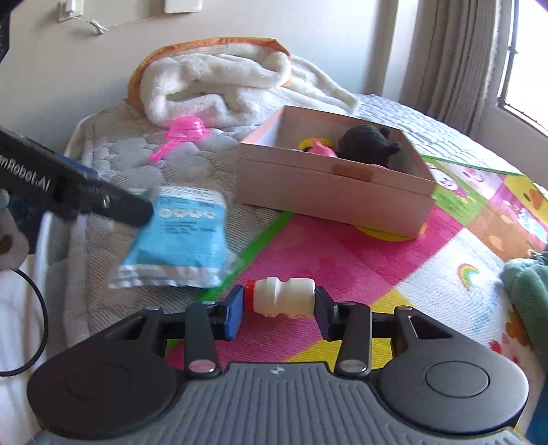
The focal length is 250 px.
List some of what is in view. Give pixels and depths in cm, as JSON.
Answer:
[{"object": "blue packet", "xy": [178, 236], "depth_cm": 14.8}, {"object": "small white bottle", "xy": [284, 296], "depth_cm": 12.6}]

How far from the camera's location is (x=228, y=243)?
220 mm

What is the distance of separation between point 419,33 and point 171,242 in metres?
2.151

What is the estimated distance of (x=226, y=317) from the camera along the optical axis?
3.55 inches

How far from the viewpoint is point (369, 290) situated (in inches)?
7.41

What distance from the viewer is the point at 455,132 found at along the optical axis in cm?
89.4

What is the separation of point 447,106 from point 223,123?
6.164ft

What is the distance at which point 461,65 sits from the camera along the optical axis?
120.7 centimetres

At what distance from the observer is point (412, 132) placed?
656mm

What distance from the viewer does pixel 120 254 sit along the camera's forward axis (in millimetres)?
196

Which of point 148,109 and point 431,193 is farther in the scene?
point 148,109

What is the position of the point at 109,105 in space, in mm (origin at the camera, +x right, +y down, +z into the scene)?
(-586, -436, 670)

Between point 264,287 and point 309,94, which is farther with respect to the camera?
point 309,94

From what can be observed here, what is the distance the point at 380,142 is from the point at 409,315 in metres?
0.281

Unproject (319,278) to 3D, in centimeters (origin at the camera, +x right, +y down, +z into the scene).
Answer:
(3.2, 3.7, 19.5)

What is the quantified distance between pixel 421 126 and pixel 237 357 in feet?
3.127

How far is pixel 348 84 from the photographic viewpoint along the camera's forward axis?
1.217m

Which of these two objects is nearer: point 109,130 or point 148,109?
point 148,109
